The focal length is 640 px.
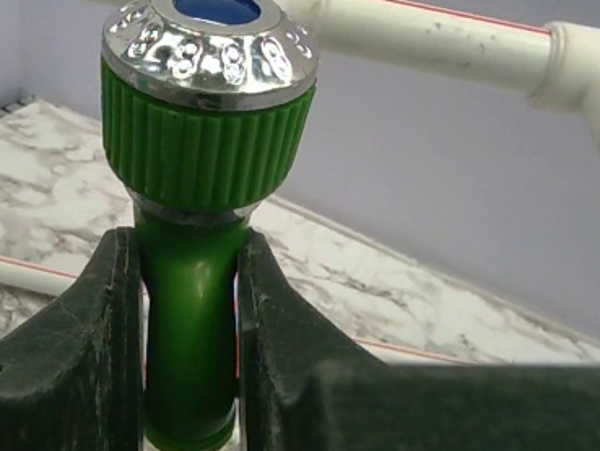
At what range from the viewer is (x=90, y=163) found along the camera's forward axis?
0.787 meters

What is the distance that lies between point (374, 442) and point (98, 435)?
0.213ft

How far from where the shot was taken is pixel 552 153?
26.53 inches

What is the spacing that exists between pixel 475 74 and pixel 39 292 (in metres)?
0.495

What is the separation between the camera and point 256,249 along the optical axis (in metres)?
0.127

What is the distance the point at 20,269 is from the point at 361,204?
0.401m

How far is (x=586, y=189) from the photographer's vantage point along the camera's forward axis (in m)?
0.679

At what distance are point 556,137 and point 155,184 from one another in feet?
2.055

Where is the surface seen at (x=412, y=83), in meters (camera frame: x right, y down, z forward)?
(0.118, -0.152, 0.691)

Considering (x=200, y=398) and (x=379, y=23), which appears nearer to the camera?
(x=200, y=398)

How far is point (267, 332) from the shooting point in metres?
0.089

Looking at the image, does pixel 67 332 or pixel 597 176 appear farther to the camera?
pixel 597 176

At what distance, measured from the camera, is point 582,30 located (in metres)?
0.234

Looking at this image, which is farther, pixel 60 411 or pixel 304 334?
pixel 304 334

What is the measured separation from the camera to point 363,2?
0.226 meters

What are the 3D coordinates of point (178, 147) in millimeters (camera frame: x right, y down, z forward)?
(-20, -13, 102)

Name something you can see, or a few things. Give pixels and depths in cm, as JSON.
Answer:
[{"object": "white pipe", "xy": [408, 33], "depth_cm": 22.6}, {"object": "green faucet", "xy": [208, 139], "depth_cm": 10.1}]

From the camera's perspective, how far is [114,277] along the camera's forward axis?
11.0 cm
